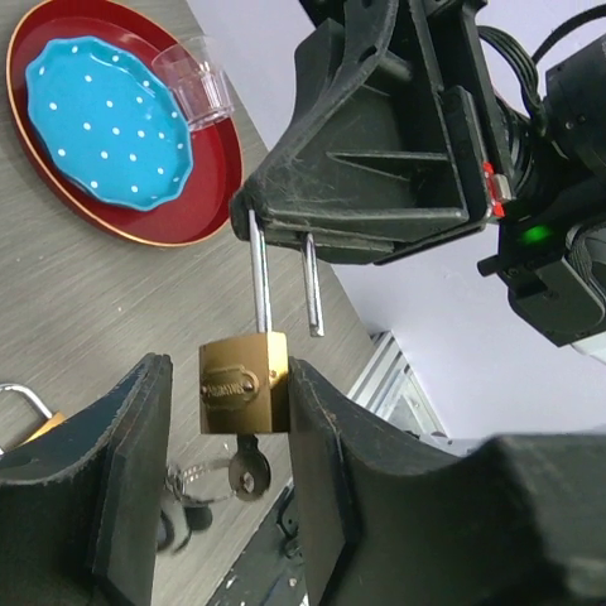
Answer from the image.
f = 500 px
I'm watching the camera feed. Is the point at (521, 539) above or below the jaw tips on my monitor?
below
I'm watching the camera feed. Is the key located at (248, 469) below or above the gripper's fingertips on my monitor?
below
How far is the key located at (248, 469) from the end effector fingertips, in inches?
1.2 in
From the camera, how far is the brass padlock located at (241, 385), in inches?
5.3 in
